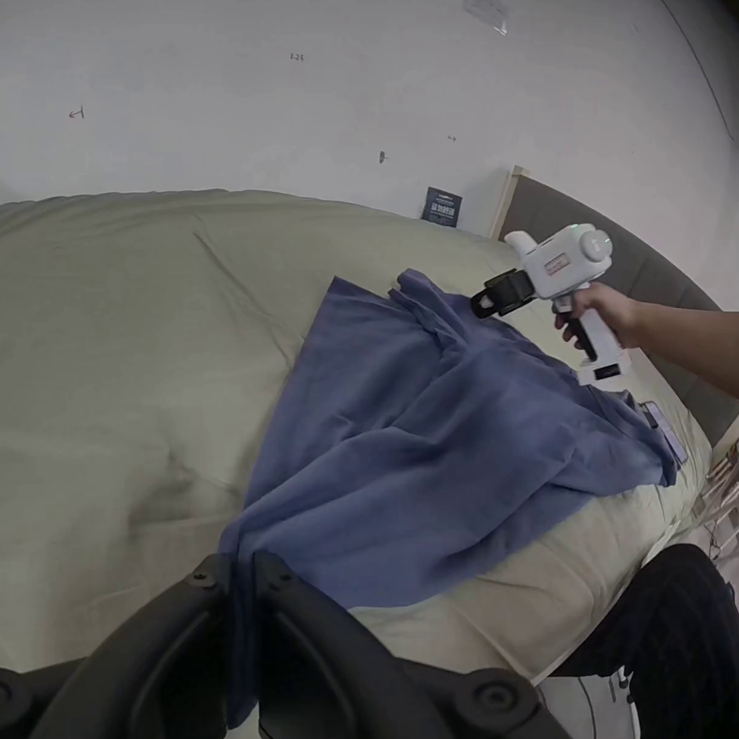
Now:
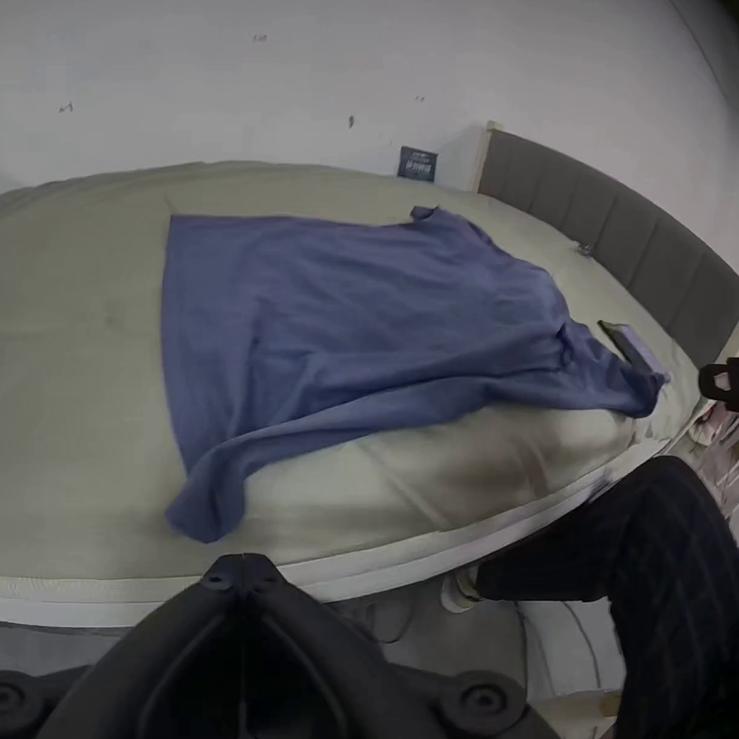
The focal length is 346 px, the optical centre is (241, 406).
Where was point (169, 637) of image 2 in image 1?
on the gripper
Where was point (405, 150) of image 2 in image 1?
[431, 191]
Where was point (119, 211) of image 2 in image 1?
[143, 250]
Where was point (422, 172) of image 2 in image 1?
[446, 216]
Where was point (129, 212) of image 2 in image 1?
[156, 254]
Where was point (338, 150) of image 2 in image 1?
[365, 187]
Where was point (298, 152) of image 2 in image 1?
[324, 186]
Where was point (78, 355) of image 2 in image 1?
[134, 515]
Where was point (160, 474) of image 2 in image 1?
hidden
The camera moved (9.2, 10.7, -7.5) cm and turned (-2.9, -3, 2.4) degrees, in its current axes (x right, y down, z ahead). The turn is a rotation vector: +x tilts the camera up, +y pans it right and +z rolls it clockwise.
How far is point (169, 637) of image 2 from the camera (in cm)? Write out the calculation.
Match in image 1: it moves with the camera, so can't triangulate
Depth ~ 6.4 cm
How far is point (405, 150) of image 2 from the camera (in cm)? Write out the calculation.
Match in image 1: (431, 191)
Lens distortion: too large to triangulate
Depth ~ 99.6 cm
